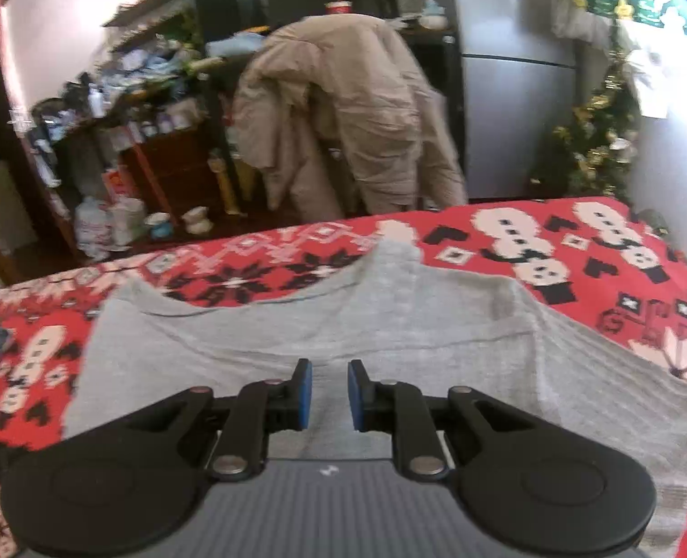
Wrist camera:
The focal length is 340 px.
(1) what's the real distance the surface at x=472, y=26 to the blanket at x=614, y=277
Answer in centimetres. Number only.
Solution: 110.7
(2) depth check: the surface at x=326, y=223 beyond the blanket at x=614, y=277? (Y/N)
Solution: Y.
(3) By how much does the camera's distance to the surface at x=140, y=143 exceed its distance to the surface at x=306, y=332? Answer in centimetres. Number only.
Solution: 109.1
